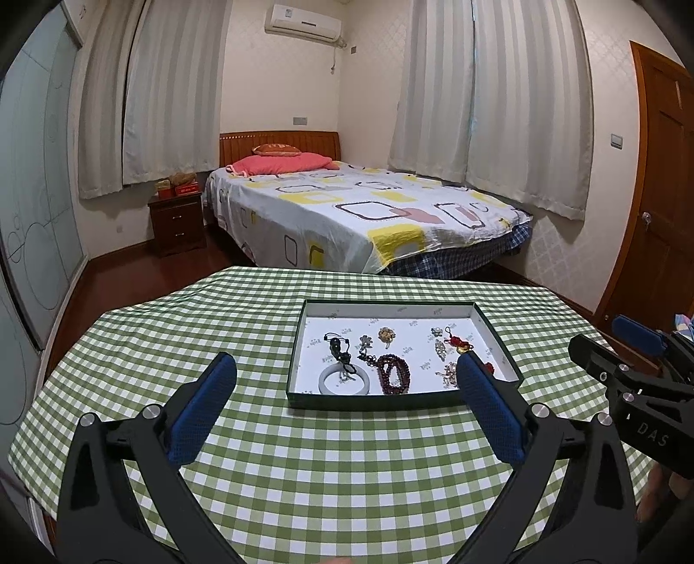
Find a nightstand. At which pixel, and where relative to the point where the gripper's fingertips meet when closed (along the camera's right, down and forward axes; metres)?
[177, 221], offset (-1.353, -0.498, 1.654)

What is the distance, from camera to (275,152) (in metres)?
2.056

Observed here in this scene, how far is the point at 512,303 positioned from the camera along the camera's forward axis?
1.888 ft

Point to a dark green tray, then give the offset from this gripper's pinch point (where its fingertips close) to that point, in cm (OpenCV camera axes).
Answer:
(499, 343), offset (25.3, 7.0, 25.4)

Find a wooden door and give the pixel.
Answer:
(659,182)

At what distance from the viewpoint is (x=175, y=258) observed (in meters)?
1.808

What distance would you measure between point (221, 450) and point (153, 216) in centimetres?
206.7

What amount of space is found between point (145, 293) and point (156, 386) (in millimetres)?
1459

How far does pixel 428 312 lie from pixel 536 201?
1.503 metres

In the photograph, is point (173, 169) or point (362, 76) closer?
point (173, 169)

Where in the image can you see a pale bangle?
(344, 380)

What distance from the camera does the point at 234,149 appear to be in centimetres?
211.9

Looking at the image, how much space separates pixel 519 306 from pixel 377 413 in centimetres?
47.9

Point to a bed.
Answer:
[360, 217]

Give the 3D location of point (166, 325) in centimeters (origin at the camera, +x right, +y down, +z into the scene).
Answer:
(-34.4, 8.6, 42.2)

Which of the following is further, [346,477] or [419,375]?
[419,375]

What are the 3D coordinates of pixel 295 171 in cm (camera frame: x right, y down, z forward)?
(-42.5, -89.7, 205.1)

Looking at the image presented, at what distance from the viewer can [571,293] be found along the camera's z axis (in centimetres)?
135.4

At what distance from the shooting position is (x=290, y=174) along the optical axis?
192.1 cm

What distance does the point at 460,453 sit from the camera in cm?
24.9

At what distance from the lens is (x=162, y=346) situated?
0.371 meters

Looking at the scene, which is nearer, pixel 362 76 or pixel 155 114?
pixel 155 114

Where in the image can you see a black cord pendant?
(336, 347)
